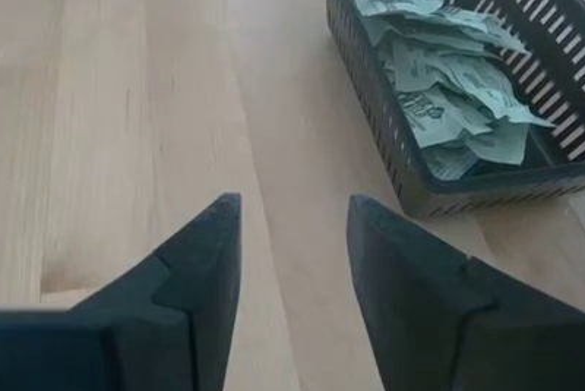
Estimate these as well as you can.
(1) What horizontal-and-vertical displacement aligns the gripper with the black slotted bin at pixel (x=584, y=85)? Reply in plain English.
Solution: I'd say 5.6 inches to the right and 0.2 inches up.
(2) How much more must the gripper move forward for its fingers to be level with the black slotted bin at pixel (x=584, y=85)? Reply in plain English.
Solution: 4.5 inches along the approach axis.
